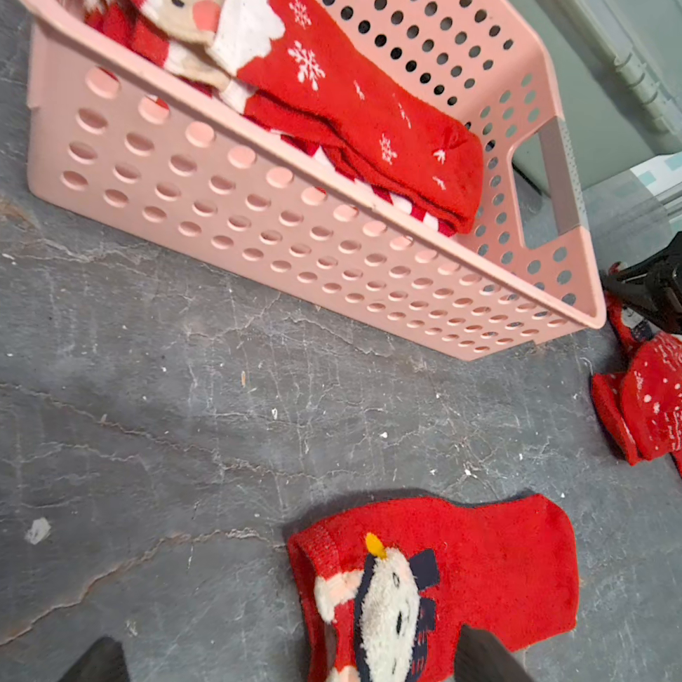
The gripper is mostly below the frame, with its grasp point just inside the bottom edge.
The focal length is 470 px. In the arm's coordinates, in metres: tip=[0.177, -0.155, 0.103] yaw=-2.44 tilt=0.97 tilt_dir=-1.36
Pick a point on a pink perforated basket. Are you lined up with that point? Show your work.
Pink perforated basket: at (143, 156)
Spot straight below the gripper: (142, 630)
Offset right in the image ~ -0.030 m
Offset up in the image ~ 0.142 m
Image right, in the arm's axes = (cos(yaw), sin(yaw)) = (cos(-2.44), sin(-2.44)) = (-0.764, -0.645)
Image up, in the arm's axes = (-sin(yaw), cos(yaw)) = (0.645, -0.764)
Move = offset right * image right + offset up * image up = -0.030 * (-0.764, -0.645) + 0.142 * (0.645, -0.764) = (0.115, -0.089) m
Target = tip + move = (0.177, -0.155) + (0.115, -0.089) = (0.292, -0.244) m
Length of the move = sqrt(0.115**2 + (-0.089)**2) = 0.145 m
Lined up (within 0.02 m)? 0.145 >= 0.02, so no
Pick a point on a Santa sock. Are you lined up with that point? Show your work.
Santa sock: at (405, 568)
Spot straight below the gripper: (142, 630)
Offset right in the image ~ 0.115 m
Offset up in the image ~ 0.020 m
Image right, in the arm's axes = (cos(yaw), sin(yaw)) = (cos(-2.44), sin(-2.44)) = (-0.764, -0.645)
Image up, in the arm's axes = (-sin(yaw), cos(yaw)) = (0.645, -0.764)
Move = offset right * image right + offset up * image up = 0.115 * (-0.764, -0.645) + 0.020 * (0.645, -0.764) = (-0.075, -0.089) m
Target = tip + move = (0.177, -0.155) + (-0.075, -0.089) = (0.102, -0.244) m
Length of the move = sqrt((-0.075)**2 + (-0.089)**2) = 0.116 m
Lined up (within 0.02 m)? 0.116 >= 0.02, so no
